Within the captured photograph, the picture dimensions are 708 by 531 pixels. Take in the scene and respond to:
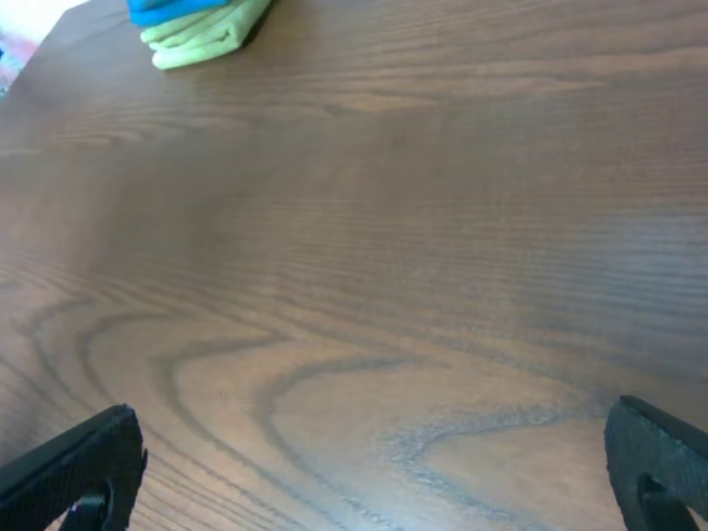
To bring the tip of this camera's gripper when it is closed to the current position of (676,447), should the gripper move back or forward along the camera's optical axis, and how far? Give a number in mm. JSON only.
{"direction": "back", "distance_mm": 23}

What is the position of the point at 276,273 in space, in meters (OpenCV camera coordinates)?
(-0.052, 0.005, 0.327)

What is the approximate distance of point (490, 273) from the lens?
252mm

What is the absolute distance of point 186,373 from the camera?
12.84 inches

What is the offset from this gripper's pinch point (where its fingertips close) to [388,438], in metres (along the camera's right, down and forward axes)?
(0.016, 0.052, 0.144)

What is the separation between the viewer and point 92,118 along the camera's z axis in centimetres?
60.3

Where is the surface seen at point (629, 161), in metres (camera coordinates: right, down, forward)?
(0.141, -0.054, 0.242)

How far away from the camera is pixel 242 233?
0.362 m

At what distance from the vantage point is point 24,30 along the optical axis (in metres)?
1.059

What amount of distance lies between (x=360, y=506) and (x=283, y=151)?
0.867 ft

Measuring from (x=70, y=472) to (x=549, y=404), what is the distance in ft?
0.623

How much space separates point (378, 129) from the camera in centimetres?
34.2

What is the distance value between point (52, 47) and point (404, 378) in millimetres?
914

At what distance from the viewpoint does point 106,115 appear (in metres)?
0.582

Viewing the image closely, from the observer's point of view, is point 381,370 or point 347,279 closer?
point 381,370

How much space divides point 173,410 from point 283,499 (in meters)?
0.108

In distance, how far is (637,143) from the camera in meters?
0.244

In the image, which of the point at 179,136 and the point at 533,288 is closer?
the point at 533,288

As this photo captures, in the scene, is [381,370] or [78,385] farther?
[78,385]

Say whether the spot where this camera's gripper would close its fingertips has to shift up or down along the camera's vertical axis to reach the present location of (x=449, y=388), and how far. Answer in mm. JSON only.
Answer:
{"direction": "down", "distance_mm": 26}

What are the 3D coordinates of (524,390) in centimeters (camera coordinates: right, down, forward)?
(7.8, 5.7, 21.8)

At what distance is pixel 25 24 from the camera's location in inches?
41.62

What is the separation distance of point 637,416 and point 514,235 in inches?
7.14

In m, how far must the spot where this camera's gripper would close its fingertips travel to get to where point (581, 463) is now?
0.145

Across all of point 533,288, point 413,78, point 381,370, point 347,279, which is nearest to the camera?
point 533,288

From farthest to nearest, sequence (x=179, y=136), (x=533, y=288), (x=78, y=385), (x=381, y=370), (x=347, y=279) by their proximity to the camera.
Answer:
(x=179, y=136) → (x=78, y=385) → (x=347, y=279) → (x=381, y=370) → (x=533, y=288)

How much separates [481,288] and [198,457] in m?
0.196
